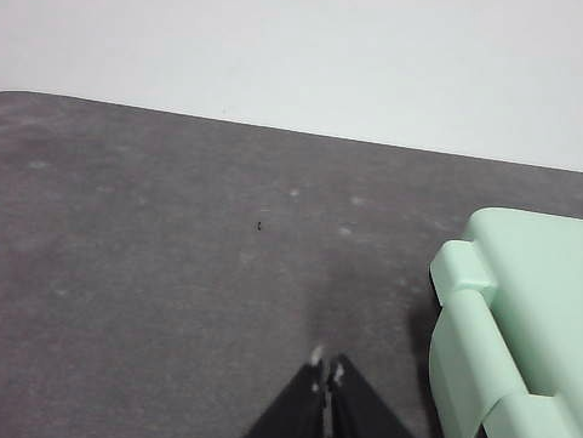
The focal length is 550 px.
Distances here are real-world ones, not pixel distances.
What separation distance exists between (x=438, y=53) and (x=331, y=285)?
0.39 metres

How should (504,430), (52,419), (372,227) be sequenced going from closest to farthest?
1. (504,430)
2. (52,419)
3. (372,227)

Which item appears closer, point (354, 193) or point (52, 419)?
point (52, 419)

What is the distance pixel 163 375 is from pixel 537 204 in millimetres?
467

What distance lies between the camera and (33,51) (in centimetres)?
67.1

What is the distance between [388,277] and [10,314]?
256 mm

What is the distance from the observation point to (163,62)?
0.67m

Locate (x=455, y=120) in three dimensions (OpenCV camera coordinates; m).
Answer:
(0.210, -0.126, 0.701)

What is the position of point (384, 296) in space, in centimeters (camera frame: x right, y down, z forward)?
(6.9, 5.7, 39.9)

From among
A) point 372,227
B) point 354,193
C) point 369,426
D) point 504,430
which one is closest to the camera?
point 369,426

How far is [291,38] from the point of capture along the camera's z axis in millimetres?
657

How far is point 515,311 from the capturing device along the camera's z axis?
259mm

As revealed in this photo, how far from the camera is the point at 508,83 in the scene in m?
0.68

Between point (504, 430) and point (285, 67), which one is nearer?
point (504, 430)

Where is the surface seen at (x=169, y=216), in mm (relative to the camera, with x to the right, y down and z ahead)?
(-101, -2, 465)

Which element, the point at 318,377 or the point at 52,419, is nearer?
the point at 318,377

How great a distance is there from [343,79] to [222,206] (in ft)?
0.90

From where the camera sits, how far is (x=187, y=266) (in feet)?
1.31

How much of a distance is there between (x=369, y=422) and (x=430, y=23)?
24.93 inches

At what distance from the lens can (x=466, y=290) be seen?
0.28 meters

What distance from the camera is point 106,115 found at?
2.185ft

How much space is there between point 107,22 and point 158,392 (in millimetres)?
499

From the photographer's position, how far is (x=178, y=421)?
27.6 centimetres
